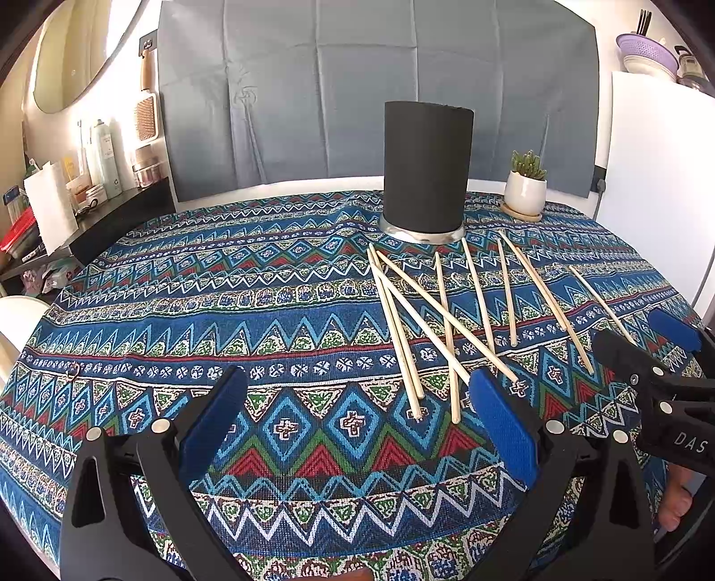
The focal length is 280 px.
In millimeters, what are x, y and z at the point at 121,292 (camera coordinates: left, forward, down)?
(285, 244, 0)

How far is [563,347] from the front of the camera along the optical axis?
17.4 cm

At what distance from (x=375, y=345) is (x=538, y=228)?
14.35 inches

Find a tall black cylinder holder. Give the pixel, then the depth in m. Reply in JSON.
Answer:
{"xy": [426, 167], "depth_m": 0.269}

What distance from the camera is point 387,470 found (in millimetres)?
116

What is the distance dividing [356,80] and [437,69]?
0.176 meters

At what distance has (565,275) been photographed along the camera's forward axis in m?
0.254

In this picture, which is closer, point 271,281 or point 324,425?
point 324,425

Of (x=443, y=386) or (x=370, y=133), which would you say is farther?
(x=370, y=133)

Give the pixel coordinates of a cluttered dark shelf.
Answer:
(111, 214)

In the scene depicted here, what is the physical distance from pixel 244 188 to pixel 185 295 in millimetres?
413

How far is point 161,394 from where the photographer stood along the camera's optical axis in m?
0.144

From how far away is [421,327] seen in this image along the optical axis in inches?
7.83

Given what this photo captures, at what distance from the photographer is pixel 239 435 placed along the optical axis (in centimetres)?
12.9

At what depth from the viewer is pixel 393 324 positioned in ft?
0.651

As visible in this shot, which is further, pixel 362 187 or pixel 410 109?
pixel 362 187

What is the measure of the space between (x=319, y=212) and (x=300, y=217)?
0.031m

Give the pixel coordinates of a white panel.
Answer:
(657, 188)

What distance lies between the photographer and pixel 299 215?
39.7 cm

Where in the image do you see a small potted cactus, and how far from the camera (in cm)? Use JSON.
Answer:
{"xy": [527, 188], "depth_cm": 37.1}

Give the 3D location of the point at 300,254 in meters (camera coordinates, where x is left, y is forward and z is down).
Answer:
(0.062, 0.293, -0.041)
